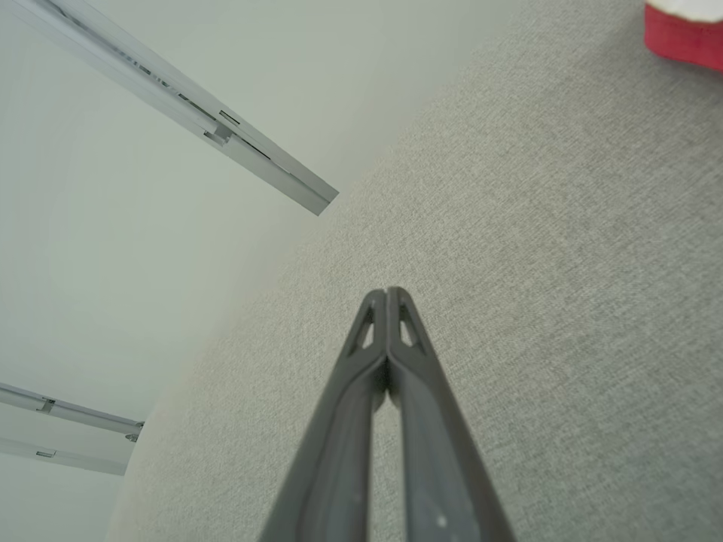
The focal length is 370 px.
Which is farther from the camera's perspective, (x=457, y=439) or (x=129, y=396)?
(x=129, y=396)

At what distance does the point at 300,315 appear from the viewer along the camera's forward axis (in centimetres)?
32.3

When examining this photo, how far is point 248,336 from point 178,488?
0.155 metres

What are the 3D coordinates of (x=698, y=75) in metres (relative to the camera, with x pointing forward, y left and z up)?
(0.152, -0.148, 0.086)

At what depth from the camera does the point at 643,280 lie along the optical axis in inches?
5.27

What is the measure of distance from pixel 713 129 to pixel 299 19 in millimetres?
581

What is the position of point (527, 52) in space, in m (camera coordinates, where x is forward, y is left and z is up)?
(0.258, -0.119, 0.157)

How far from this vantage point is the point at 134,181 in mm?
682

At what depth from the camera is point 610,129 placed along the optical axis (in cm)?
17.3

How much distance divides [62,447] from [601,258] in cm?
123.8

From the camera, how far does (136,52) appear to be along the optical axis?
55.5 centimetres

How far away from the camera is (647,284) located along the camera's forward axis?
0.132 meters

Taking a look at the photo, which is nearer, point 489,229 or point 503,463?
point 503,463

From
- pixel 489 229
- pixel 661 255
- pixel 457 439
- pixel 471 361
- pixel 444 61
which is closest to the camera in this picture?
pixel 457 439

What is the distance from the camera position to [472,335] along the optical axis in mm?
178

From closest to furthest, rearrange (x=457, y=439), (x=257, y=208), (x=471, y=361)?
(x=457, y=439)
(x=471, y=361)
(x=257, y=208)

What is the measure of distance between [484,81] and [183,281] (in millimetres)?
770

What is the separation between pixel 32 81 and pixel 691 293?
0.810 meters

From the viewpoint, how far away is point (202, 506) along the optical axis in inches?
11.84

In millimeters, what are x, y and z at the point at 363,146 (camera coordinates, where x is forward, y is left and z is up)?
(696, -4, 234)

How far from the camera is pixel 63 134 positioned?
0.610m

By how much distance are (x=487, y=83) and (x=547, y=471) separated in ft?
0.863

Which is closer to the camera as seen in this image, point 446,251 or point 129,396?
point 446,251
